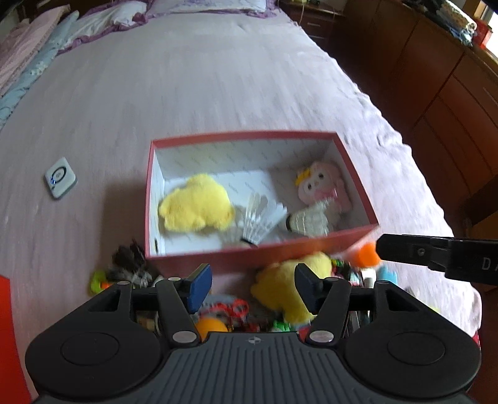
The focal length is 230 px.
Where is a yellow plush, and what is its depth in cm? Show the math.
Location: (199, 205)
Edge pixels: (160, 204), (229, 201)
Span in pixels = sqrt((229 - 160)^2 + (204 - 201)^2) = 69 px
Real span ≈ 9.8 cm
Depth = focal length * real span / span in pixels = 230 * 9.8 / 69 = 32.7 cm
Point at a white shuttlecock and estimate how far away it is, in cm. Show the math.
Location: (263, 213)
Edge pixels: (244, 216), (276, 225)
Span in pixels = sqrt((276 - 244)^2 + (225 - 216)^2) = 33 px
Real span ≈ 4.4 cm
Depth = focal length * real span / span in pixels = 230 * 4.4 / 33 = 30.7 cm
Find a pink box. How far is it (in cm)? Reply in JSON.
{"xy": [263, 163], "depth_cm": 38.2}
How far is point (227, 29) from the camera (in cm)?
74.4
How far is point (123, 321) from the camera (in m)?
0.061
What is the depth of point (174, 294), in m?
0.089
